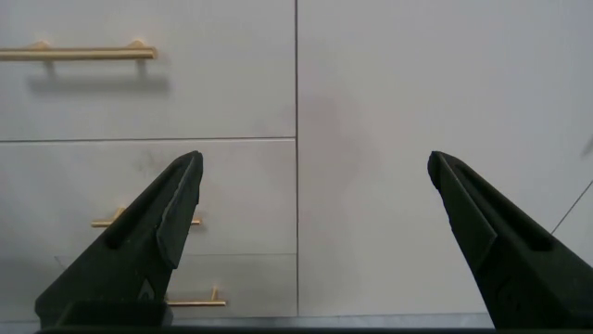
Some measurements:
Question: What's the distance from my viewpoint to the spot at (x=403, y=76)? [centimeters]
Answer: 33 cm.

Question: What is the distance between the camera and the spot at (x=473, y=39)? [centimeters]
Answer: It's 30 cm away.

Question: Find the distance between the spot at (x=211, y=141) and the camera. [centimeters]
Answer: Roughly 37 cm from the viewpoint.

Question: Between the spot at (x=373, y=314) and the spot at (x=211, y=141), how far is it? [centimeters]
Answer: Roughly 57 cm.

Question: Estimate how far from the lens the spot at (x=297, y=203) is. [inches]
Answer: 18 in or so.

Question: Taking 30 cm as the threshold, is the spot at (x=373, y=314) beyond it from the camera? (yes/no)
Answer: yes

